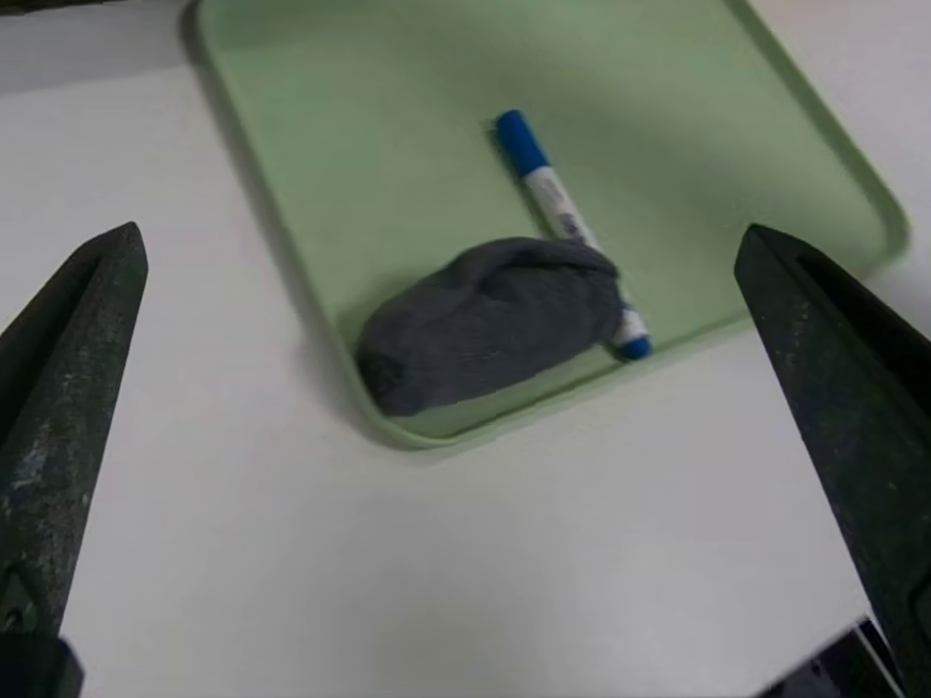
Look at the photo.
To pick up the grey cloth at (506, 315), how wide is it across? Give it in metres. Number only.
0.057
The grey cloth at (506, 315): how long? Give it in metres. Number only.
0.121
Please report the distance between the lens and the marker at (631, 342). Give it in metres. Number only.
0.378
If I'm looking through this camera, how far away is the grey cloth at (506, 315)? Give it in metres. Number only.
0.326
